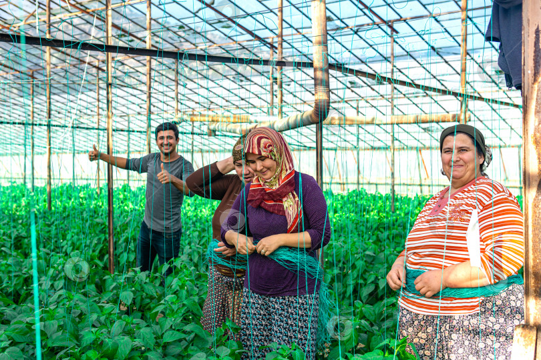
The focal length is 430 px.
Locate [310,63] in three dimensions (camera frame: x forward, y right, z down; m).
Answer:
(3.20, 0.30, -0.87)

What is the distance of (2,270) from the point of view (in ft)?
10.2

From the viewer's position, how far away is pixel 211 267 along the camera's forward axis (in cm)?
223

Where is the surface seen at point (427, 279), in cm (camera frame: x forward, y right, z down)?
(150, 55, 35)

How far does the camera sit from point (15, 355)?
5.31ft

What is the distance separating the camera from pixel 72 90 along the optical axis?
15531mm

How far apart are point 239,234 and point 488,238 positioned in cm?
93

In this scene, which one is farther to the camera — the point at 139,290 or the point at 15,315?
the point at 139,290

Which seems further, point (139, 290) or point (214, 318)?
point (139, 290)

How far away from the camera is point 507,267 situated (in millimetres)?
1403

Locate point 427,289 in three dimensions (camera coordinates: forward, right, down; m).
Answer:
(1.49, 0.54, 0.38)

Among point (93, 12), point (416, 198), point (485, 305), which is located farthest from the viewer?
point (93, 12)

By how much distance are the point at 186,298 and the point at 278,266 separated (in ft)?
3.19

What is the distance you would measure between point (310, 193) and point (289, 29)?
10995 mm

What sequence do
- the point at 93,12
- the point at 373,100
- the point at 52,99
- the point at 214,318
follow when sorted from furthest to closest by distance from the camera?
the point at 52,99
the point at 373,100
the point at 93,12
the point at 214,318

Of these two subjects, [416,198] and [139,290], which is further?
[416,198]

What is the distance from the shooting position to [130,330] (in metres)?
1.98

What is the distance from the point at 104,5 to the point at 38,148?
54.4 feet

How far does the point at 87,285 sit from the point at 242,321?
58.3 inches

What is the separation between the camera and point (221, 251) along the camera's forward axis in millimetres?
2004

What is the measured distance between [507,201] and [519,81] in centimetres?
61

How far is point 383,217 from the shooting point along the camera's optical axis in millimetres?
6422

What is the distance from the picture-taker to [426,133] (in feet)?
50.8
